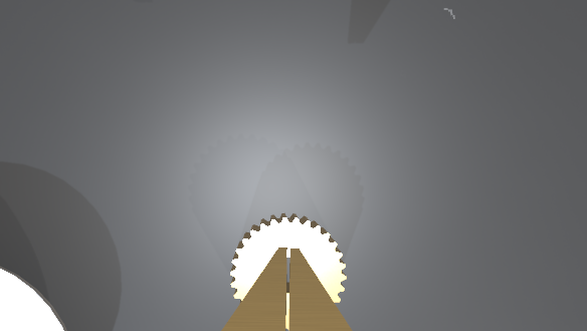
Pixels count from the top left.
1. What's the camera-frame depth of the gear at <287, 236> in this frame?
It's about 207 millimeters away.
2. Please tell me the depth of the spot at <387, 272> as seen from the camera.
Estimated at 229 millimeters.
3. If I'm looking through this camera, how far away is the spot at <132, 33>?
Roughly 226 millimeters from the viewpoint.
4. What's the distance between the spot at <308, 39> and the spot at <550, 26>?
Somewhere around 92 millimeters.
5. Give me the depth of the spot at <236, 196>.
Maybe 227 millimeters.
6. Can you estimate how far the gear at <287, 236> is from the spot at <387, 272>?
46 millimeters or so.
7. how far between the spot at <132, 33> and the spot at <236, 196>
~72 millimeters
